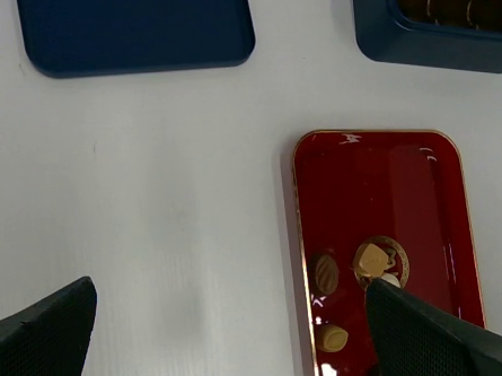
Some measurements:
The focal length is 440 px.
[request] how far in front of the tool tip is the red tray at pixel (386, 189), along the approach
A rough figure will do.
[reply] Only counting the approach direction, the red tray is forward of the fingertip plane by 0.21 metres.
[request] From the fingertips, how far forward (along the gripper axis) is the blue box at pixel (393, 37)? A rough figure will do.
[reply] Along where the gripper points, the separation between its tips and the blue box at pixel (393, 37) is 0.30 metres.
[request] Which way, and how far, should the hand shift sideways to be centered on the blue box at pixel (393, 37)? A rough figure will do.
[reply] The lateral shift required before the jaws line up with the blue box at pixel (393, 37) is 0.14 metres right.
